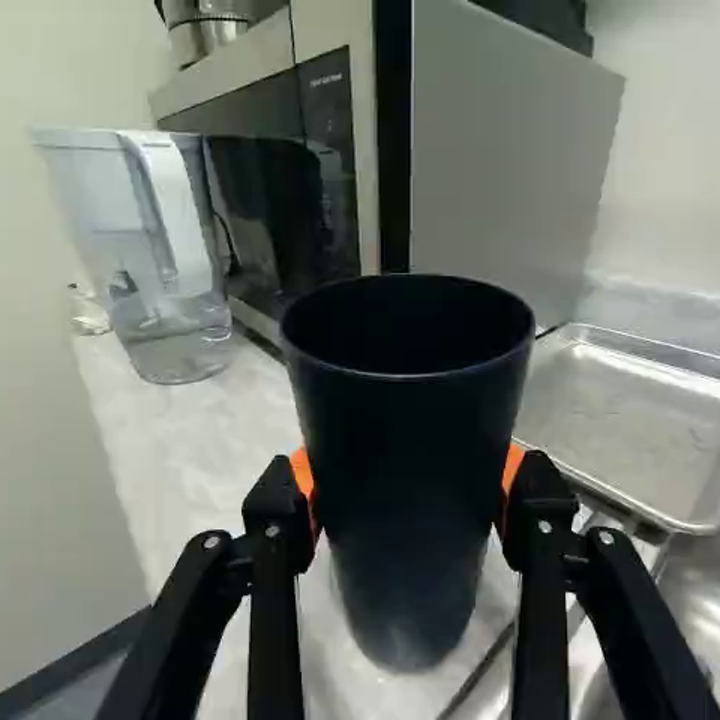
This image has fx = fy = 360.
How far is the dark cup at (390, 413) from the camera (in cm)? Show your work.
Actual size ≈ 14.5 cm
Opposite edges: (349, 620), (418, 274)
Size in pixels = √((418 − 349)² + (620 − 274)²) = 353 px
Depth = focal length × actual size ÷ size in pixels = 360 × 14.5 ÷ 353 = 14.8 cm
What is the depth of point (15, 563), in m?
0.67
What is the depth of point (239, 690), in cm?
16.8
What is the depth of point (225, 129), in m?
0.36
